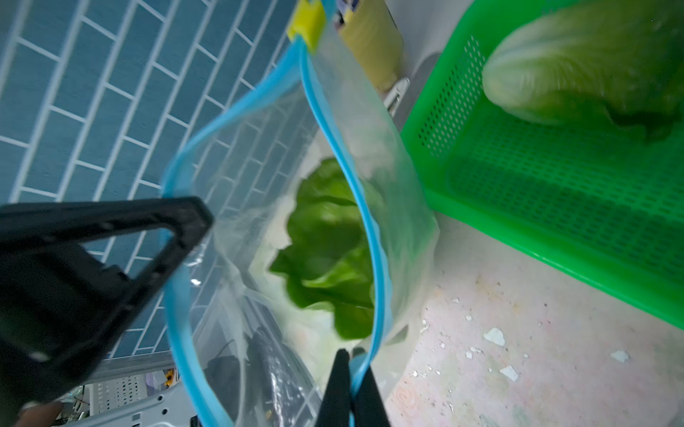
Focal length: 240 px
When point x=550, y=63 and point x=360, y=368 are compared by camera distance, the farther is point x=550, y=63.
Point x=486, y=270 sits 301 mm from the camera.
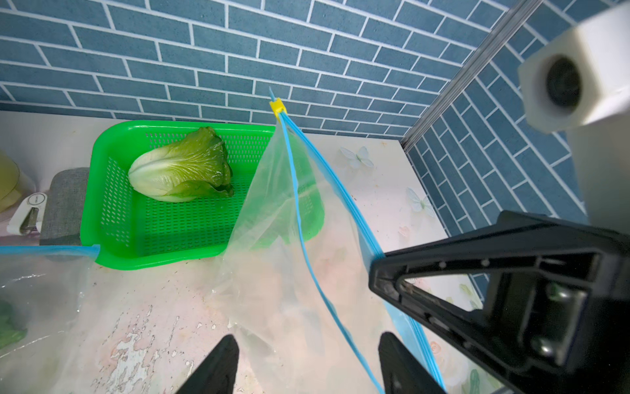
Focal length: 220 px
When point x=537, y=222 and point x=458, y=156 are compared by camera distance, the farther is point x=458, y=156.
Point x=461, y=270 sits 103 mm from the camera.
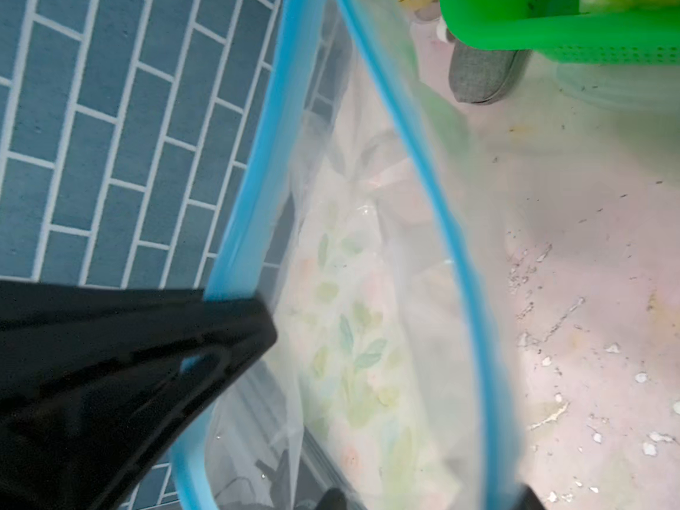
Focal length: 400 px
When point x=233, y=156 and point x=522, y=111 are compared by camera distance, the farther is point x=233, y=156.
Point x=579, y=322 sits 258 mm from the camera.
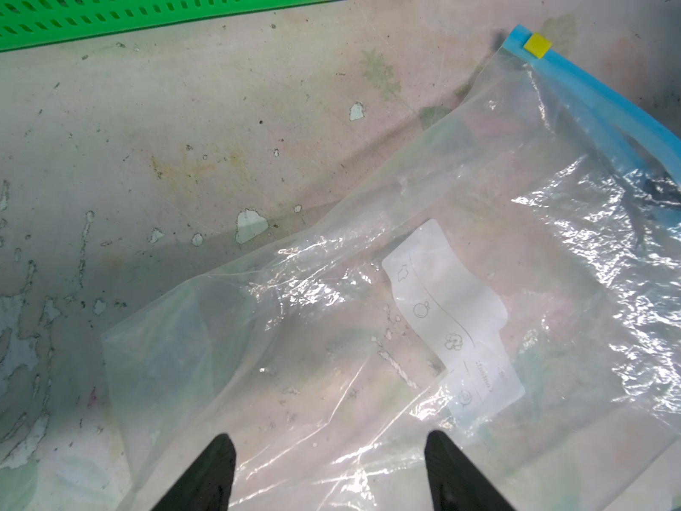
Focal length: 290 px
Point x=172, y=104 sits 171 mm from the camera.
